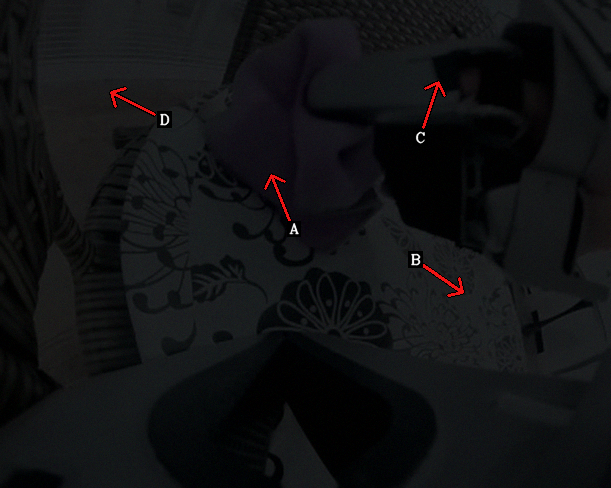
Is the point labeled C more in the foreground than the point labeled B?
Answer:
yes
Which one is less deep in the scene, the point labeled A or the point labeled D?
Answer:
the point labeled A
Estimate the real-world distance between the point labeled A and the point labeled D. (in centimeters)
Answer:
~83.1 centimetres
